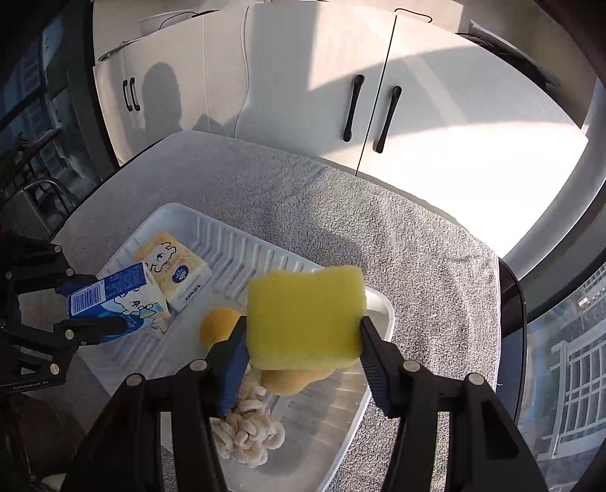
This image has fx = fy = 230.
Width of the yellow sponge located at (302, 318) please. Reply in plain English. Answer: 5.8 cm or so.
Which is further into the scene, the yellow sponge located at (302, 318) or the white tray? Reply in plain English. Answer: Farther: the white tray
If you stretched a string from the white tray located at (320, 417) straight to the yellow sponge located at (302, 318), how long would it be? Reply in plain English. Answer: Approximately 10.6 cm.
